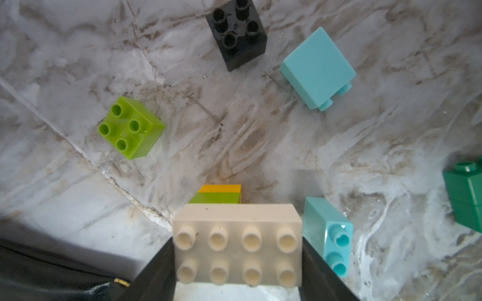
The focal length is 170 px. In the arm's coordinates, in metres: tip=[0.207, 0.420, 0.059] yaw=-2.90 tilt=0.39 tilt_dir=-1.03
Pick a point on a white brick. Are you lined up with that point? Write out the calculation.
White brick: at (236, 221)
Where the gripper would land: (238, 246)
Gap right in the picture ≈ 0.001 m
Gap up in the picture ≈ 0.019 m
Picture right, in the arm's axes = (cos(yaw), sin(yaw)) = (cos(-2.90), sin(-2.90)) = (-0.971, -0.239)
Picture up, in the arm's axes = (-sin(yaw), cos(yaw)) = (0.239, -0.971)
Move = gap right · picture right + gap up · picture up = 0.001 · (-0.971, -0.239) + 0.019 · (0.239, -0.971) = (0.004, -0.019) m
New position = tip + move = (0.207, 0.420) + (0.004, -0.019) = (0.211, 0.401) m
Length of the move = √(0.004² + (-0.019)²) = 0.019 m
Lined up (within 0.02 m)? 0.019 < 0.02, so yes
